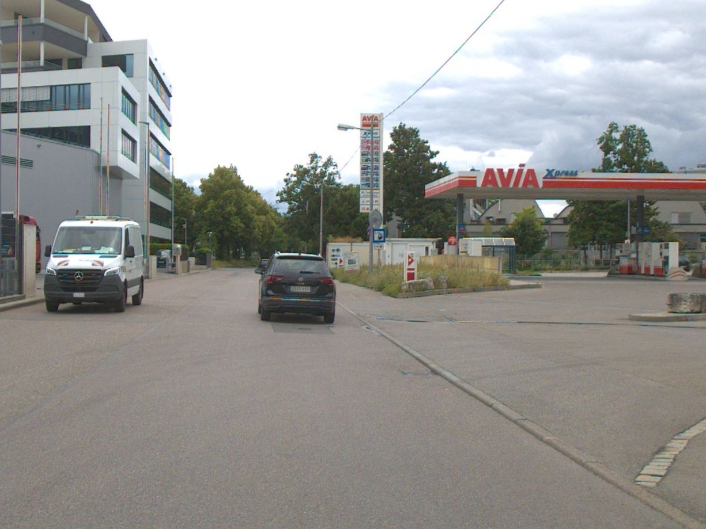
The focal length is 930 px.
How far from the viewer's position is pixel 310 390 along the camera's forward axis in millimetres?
11025

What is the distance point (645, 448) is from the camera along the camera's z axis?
26.8 ft

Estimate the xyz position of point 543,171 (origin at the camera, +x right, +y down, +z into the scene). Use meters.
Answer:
(10.13, -4.72, 50.49)

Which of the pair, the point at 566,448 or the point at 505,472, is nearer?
the point at 505,472

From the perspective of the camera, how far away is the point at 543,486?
6796mm

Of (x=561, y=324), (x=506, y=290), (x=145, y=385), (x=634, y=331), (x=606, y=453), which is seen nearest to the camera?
(x=606, y=453)

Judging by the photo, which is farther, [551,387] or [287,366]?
[287,366]

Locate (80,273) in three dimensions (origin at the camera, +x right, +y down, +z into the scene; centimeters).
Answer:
(-684, 21, 2297)

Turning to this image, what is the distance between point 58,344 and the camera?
15066 millimetres

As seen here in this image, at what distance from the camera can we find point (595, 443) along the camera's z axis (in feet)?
27.4

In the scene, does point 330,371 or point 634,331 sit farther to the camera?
point 634,331

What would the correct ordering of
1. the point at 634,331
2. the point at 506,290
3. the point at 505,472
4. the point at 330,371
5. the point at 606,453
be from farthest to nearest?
the point at 506,290 > the point at 634,331 > the point at 330,371 > the point at 606,453 > the point at 505,472

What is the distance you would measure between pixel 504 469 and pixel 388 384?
4.78 metres

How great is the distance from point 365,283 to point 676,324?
74.7ft

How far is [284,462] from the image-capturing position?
7.13 meters

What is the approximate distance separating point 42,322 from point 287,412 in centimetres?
1172

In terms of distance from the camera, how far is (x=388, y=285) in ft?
121

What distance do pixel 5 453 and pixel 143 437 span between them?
123 centimetres

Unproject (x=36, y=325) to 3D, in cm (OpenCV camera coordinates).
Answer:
(-643, 118, 1854)

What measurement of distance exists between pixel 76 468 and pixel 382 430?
3201mm

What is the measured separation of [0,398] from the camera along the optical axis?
9604 mm

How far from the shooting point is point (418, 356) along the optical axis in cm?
1563

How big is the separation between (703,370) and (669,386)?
1.86 meters
